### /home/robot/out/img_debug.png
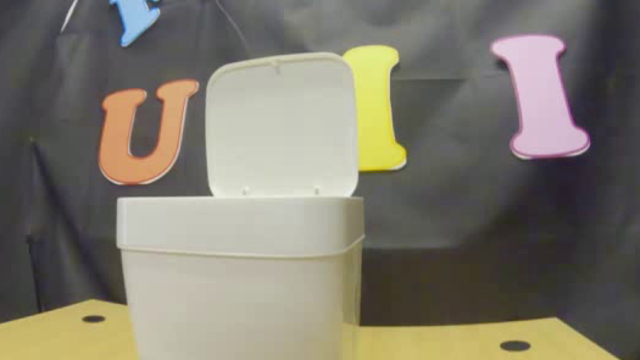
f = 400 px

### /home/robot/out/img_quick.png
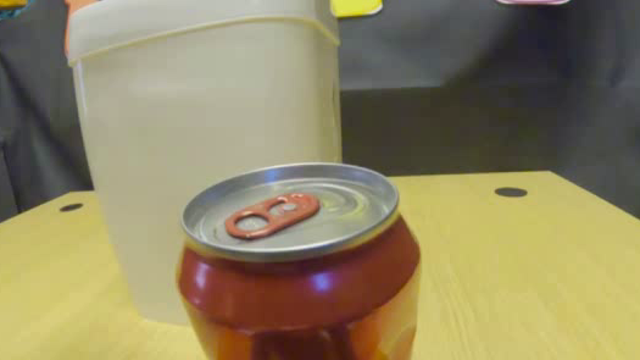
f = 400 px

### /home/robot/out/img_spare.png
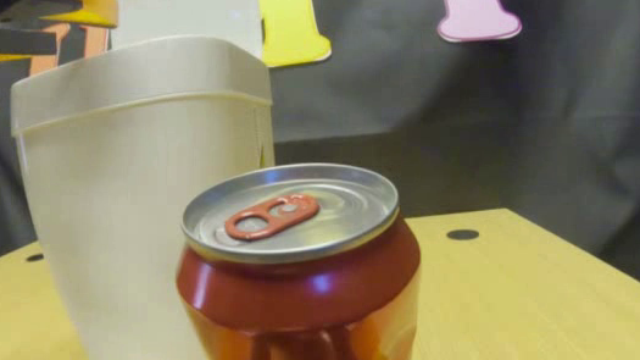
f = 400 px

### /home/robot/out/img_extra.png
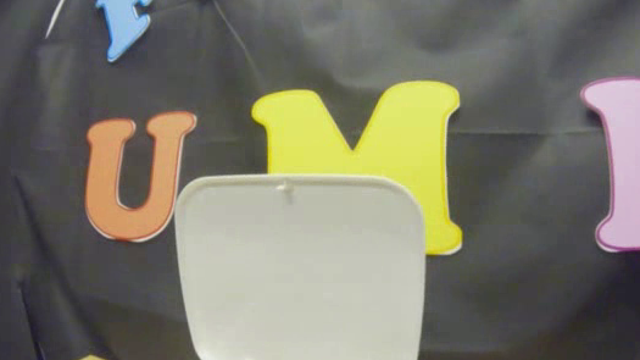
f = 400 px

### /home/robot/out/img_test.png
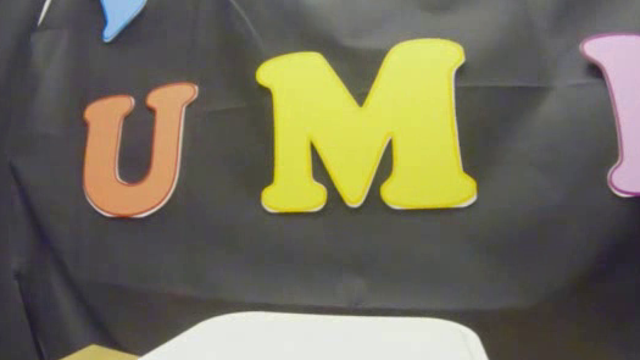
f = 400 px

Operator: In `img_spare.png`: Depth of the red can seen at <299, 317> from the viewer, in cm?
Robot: 7.6
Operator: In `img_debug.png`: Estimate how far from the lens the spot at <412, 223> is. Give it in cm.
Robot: 72.4
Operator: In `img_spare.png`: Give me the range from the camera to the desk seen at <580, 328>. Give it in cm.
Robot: 26.8
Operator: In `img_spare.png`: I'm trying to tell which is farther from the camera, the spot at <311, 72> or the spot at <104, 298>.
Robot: spot at <311, 72>
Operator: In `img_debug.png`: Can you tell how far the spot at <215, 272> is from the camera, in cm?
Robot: 26.5
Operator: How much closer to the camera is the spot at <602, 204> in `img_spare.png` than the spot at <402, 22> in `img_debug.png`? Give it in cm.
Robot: 13.8
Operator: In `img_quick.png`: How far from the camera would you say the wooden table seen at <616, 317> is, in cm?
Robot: 22.1
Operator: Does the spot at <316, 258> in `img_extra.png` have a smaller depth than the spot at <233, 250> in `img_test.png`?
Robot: yes
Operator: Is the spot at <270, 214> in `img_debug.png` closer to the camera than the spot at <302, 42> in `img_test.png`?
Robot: yes
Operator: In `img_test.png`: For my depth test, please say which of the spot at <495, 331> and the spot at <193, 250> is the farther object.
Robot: spot at <193, 250>
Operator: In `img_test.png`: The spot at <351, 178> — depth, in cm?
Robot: 60.5
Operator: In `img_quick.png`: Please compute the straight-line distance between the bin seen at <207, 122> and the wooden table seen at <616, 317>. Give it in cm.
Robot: 34.4
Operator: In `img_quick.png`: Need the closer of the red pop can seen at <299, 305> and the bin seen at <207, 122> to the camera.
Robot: red pop can
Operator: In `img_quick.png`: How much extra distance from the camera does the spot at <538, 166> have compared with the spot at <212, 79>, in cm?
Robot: 43.8
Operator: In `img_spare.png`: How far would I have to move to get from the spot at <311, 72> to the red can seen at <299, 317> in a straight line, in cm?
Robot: 69.3
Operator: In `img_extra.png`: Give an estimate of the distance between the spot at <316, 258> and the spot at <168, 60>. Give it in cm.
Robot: 68.3
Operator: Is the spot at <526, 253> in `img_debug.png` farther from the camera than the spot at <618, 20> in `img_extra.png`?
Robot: yes
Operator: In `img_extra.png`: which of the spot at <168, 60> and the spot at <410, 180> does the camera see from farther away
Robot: spot at <168, 60>
